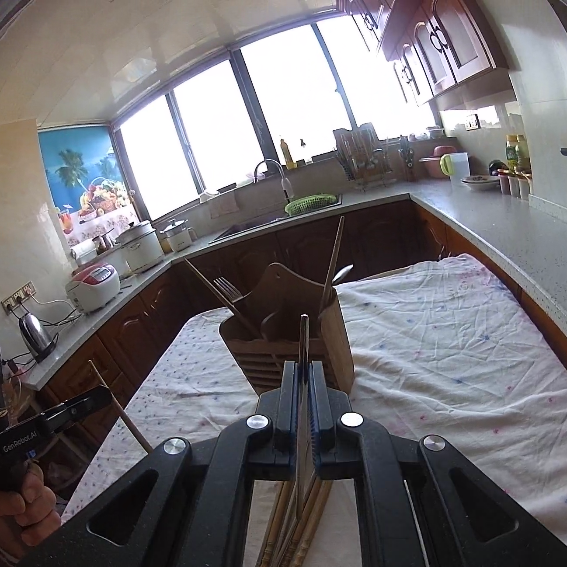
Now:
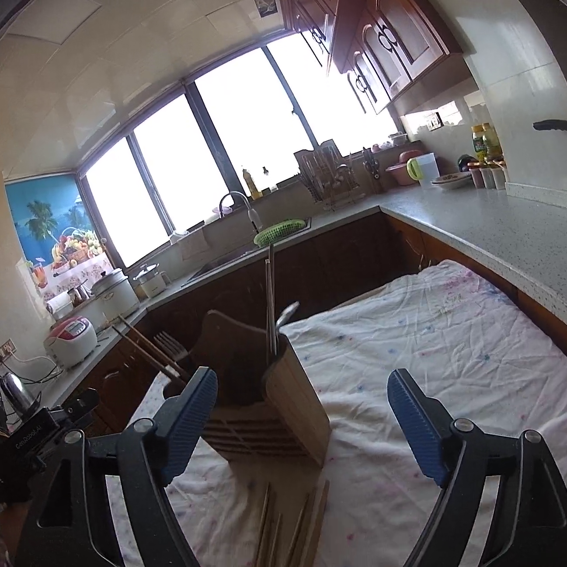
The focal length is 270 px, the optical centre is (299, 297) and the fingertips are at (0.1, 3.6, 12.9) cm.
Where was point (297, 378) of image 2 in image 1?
[340, 326]
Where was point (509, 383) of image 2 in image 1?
[502, 360]
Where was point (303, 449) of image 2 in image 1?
[335, 385]
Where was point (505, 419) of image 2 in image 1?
[495, 387]
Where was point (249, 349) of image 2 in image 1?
[303, 297]
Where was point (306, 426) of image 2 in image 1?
[341, 366]
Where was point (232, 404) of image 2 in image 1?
[287, 339]
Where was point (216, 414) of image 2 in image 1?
[268, 348]
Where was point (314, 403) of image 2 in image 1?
[347, 350]
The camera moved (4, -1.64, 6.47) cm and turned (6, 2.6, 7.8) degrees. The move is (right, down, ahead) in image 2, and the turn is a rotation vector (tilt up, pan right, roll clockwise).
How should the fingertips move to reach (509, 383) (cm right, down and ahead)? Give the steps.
In image 1: (502, 360)
Lens distortion: too large to triangulate
Estimated depth ≈ 21.2 cm
Right of the camera ≈ 22.4 cm
Down from the camera ≈ 9.1 cm
From the fingertips = (right, down, depth) − fingertips = (22.4, 9.1, 21.2) − (0.1, 3.6, 12.9) = (22.3, 5.5, 8.3) cm
Is that point where the fingertips would close? no
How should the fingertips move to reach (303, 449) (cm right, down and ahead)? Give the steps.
In image 1: (335, 385)
Lens distortion: too large to triangulate
Estimated depth ≈ 22.7 cm
Right of the camera ≈ 0.4 cm
Down from the camera ≈ 14.4 cm
From the fingertips = (right, down, depth) − fingertips = (0.4, 14.4, 22.7) − (0.1, 3.6, 12.9) = (0.3, 10.8, 9.8) cm
Is that point where the fingertips would close? no
